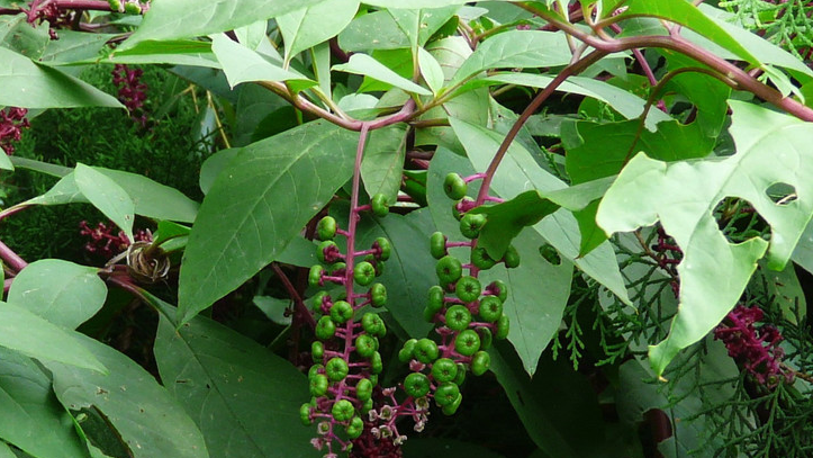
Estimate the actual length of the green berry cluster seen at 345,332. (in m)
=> It's 0.080 m long.
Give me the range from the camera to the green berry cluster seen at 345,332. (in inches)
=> Somewhere near 22.7 in.
